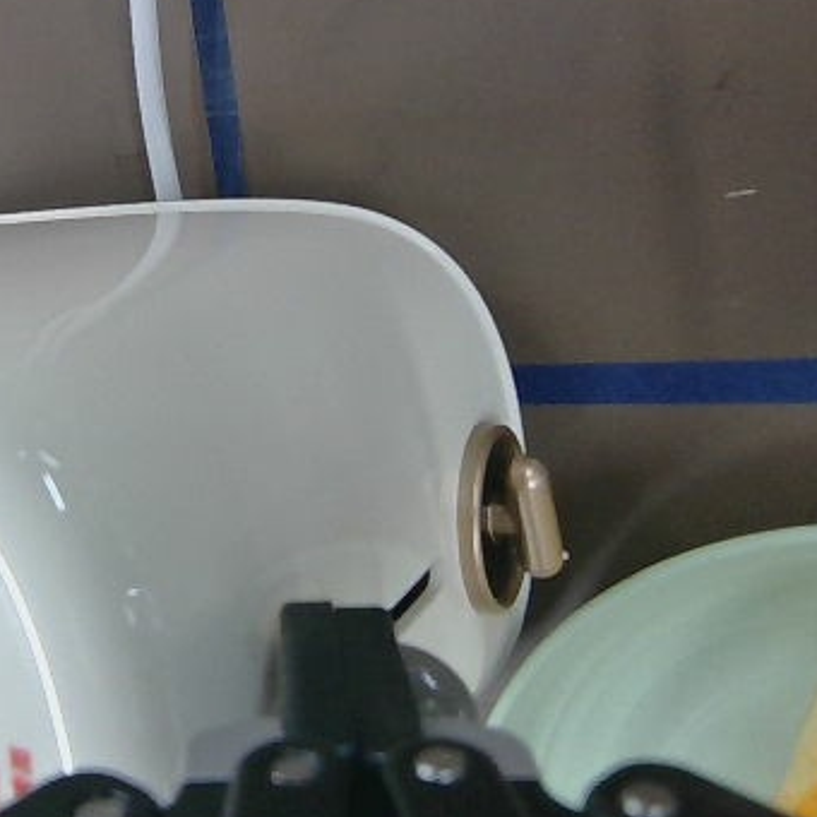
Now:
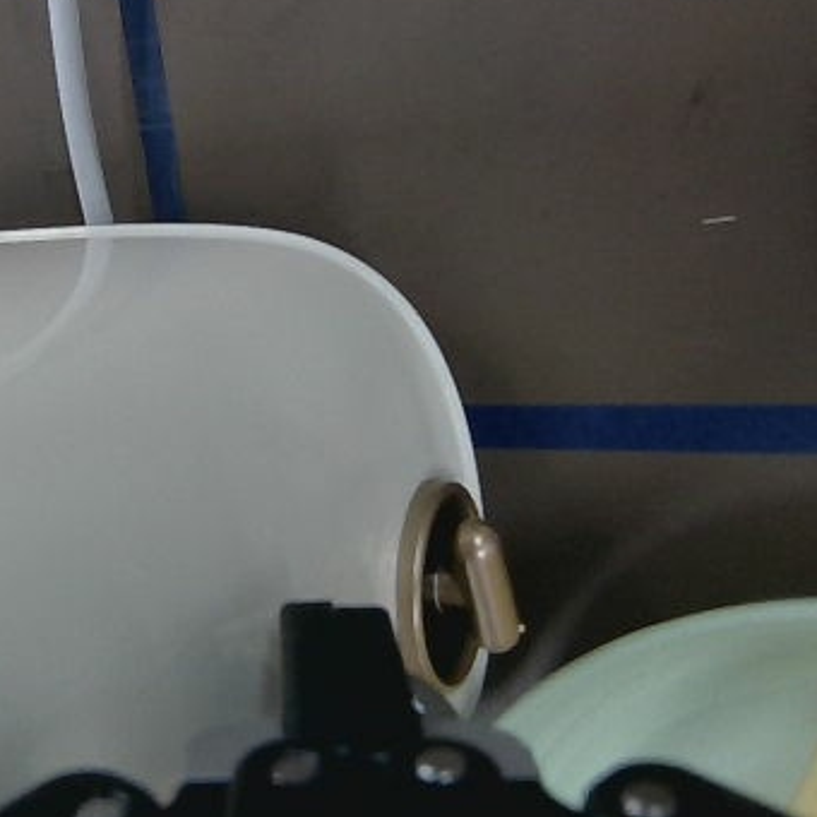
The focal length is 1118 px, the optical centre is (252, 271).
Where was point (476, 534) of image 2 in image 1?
[527, 467]
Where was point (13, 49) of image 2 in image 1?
[88, 42]
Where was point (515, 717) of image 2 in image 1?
[549, 649]
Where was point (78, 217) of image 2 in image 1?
[149, 194]
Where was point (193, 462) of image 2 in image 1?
[292, 385]
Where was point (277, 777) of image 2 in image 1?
on the gripper
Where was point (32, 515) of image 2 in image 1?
[167, 417]
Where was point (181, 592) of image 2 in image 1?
[288, 490]
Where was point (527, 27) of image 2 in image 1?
[569, 22]
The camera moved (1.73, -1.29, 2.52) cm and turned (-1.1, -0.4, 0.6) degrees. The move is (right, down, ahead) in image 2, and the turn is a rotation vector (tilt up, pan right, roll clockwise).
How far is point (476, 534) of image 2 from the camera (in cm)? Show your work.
Match in image 1: (527, 467)
Lens distortion: small
Without the rotation = (527, 467) rotated by (1.1, 0.4, -0.6) degrees = (536, 442)
Parallax in y = 442 - 534 = -92 px
Pixels from centre = 442 - 271 = 171 px
Depth = (focal length · move down - pixels from centre · move ahead) / parallax = (1118 · (-1.29) - 171 · 2.52) / (-92) = (-1442.22 - 430.92) / (-92) = -1873.14 / (-92) = 20.4 cm
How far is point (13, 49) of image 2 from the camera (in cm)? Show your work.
Match in image 1: (88, 42)
Lens distortion: small
Without the rotation = (88, 42) rotated by (1.1, 0.4, -0.6) degrees = (93, 21)
Parallax in x = 93 - 13 = 80 px
Pixels from centre = 93 - 252 = -159 px
Depth = (focal length · move right - pixels from centre · move ahead) / parallax = (1118 · 1.73 - (-159) · 2.52) / 80 = (1934.14 - (-400.68)) / 80 = 2334.82 / 80 = 29.2 cm
